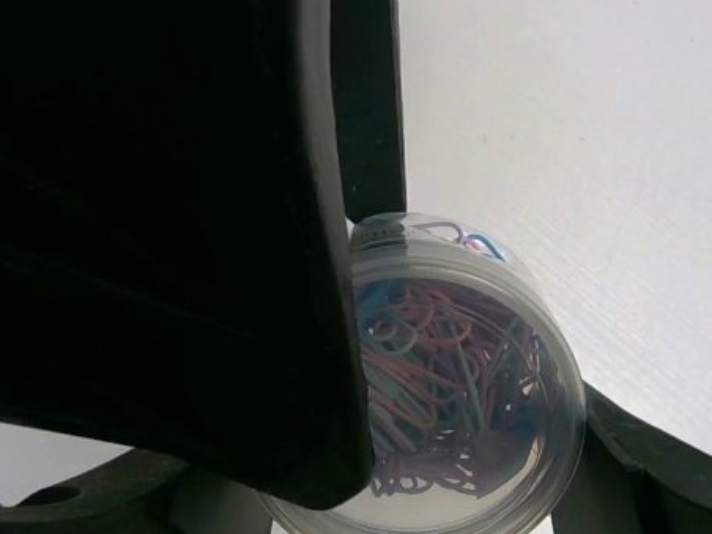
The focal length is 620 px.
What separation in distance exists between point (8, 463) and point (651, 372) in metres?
0.316

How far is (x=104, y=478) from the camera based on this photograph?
0.086m

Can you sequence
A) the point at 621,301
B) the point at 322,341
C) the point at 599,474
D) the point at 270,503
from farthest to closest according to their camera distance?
the point at 621,301
the point at 270,503
the point at 599,474
the point at 322,341

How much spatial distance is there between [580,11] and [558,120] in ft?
0.204

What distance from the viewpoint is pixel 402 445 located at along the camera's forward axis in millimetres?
105

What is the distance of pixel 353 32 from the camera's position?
14.0 cm

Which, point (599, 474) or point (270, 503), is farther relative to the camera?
point (270, 503)

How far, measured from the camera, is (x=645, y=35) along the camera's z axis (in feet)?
1.053

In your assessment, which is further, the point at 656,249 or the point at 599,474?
the point at 656,249

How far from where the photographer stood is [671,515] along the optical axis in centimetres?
6.6

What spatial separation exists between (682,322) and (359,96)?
239 millimetres

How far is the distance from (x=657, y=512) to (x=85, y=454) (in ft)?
0.955

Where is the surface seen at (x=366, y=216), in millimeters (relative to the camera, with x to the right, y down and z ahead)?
(3, -13, 165)

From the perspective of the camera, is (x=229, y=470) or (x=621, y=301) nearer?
(x=229, y=470)

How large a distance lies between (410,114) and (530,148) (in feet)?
0.212

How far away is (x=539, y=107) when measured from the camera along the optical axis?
318mm

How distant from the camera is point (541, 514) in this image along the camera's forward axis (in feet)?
0.345

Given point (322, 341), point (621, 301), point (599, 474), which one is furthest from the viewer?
point (621, 301)

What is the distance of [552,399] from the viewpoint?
104 millimetres

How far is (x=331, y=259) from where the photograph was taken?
65mm

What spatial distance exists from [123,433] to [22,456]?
26.4 centimetres

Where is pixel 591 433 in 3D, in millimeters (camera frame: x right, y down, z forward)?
(39, 28, 99)

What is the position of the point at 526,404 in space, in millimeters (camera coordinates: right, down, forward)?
(29, 24, 103)
